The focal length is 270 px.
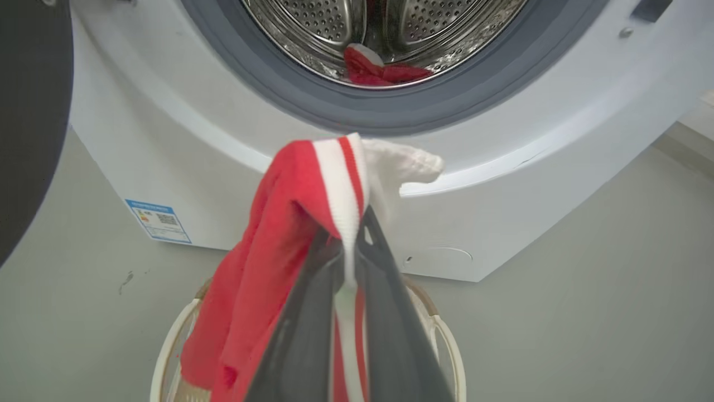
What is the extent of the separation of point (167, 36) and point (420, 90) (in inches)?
9.93

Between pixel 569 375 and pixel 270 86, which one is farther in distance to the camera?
pixel 569 375

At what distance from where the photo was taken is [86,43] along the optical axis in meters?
0.223

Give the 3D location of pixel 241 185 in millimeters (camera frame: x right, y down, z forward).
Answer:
(-144, -12, 350)

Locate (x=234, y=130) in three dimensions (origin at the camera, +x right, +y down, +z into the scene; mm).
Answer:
(-137, -73, 311)

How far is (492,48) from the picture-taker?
0.894 feet

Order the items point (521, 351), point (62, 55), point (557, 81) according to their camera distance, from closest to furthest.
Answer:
point (62, 55)
point (557, 81)
point (521, 351)

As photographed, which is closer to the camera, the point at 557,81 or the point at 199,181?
the point at 557,81

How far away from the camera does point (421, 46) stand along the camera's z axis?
0.596 m

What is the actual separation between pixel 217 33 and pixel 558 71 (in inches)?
11.96

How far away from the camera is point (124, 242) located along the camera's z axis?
0.501 m

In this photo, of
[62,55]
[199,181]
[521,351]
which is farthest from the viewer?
[521,351]

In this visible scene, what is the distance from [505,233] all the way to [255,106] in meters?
0.376

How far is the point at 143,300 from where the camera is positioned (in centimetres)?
44.5

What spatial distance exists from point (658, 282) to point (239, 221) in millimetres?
964

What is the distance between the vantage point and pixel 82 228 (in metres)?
0.504

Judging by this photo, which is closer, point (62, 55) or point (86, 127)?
point (62, 55)

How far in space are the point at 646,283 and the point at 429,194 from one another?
708 millimetres

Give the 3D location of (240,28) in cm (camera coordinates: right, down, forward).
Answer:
(-10.6, -15.4, 25.0)

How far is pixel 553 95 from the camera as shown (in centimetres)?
25.7

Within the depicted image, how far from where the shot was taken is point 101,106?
0.888ft

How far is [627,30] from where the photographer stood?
0.683 feet

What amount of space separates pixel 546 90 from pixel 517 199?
0.450ft
